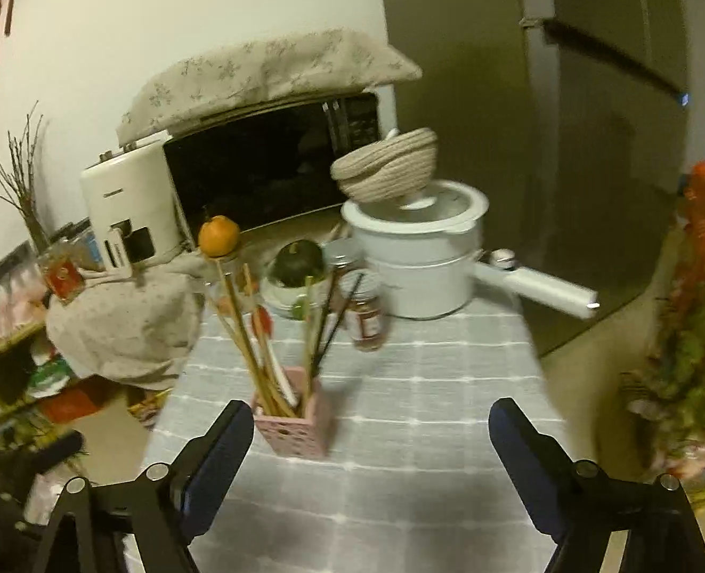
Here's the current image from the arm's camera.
1. Next, the distance between the point at (483, 316) and the point at (332, 465). Give it in centimeters.
34.5 centimeters
2. So how far is the point at (400, 112) from the point at (284, 272) in centimeters?
65.1 centimeters
3. how far behind the point at (362, 72), depth-wise, is the point at (400, 112) in centimeters?
34.7 centimeters
4. What's the 3D distance the point at (362, 72) to the point at (280, 376) in centimeters?
56.4 centimeters
5. Guess how far the point at (284, 272) is from the lens. Give it in centimeters.
57.6 centimeters
